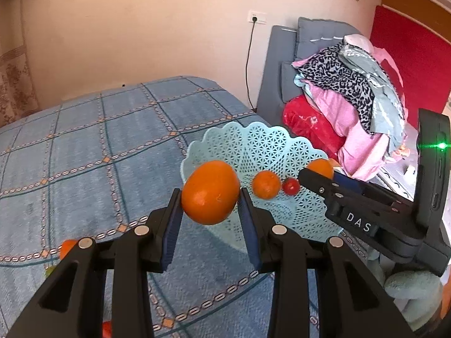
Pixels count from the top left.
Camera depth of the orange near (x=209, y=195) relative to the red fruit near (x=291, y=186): closer.
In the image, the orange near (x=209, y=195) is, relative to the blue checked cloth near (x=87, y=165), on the right.
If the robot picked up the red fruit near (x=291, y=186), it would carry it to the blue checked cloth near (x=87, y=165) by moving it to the left in the frame.
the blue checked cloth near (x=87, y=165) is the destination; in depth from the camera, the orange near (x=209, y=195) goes farther
